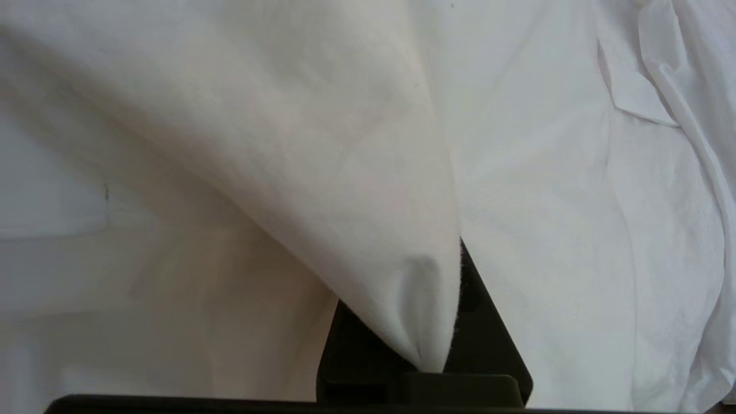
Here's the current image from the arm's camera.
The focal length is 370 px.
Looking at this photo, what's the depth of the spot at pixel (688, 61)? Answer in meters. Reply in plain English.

The depth of the spot at pixel (688, 61) is 0.493 meters.

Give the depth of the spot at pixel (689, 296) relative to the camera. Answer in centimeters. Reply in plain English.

The spot at pixel (689, 296) is at a depth of 40.3 centimeters.

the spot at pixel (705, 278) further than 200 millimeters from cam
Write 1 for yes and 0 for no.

1

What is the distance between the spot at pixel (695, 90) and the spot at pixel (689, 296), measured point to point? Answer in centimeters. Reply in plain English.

The actual distance between the spot at pixel (695, 90) and the spot at pixel (689, 296) is close to 27.7 centimeters.

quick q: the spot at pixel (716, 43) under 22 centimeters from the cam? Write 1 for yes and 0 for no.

0

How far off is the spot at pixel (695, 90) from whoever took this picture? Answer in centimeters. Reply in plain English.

The spot at pixel (695, 90) has a depth from the camera of 48.7 centimeters.

